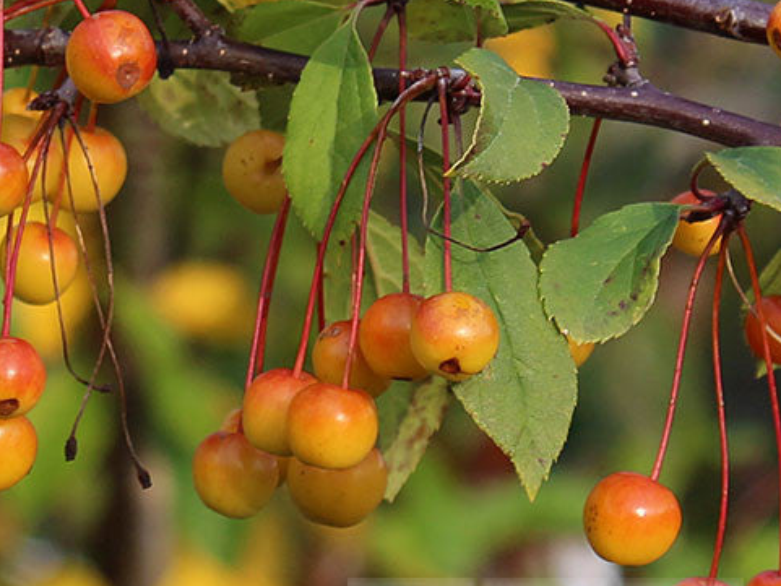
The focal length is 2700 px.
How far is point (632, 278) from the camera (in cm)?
32.9
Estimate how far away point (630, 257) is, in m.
0.331
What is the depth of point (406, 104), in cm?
34.0
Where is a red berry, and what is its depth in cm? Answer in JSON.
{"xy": [630, 518], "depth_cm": 34.6}
